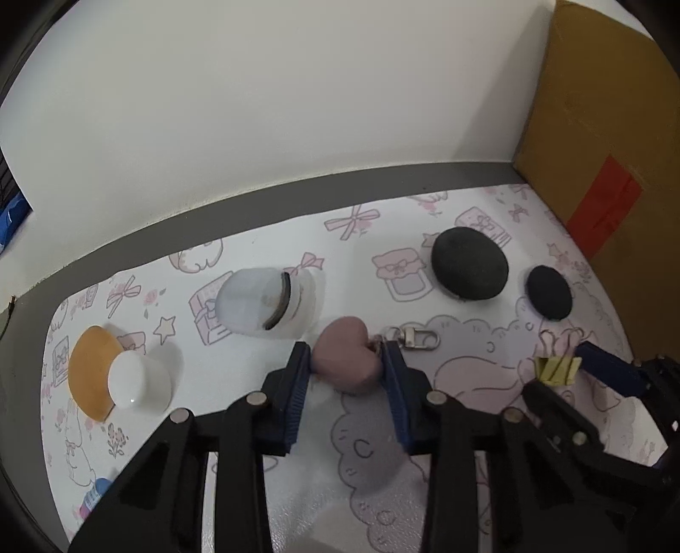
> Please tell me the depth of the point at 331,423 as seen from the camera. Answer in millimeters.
109 mm
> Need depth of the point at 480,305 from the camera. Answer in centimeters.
14.2 cm
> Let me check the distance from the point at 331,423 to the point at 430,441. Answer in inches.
2.3 in
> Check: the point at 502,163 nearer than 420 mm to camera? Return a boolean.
true
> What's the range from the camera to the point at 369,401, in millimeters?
115 mm
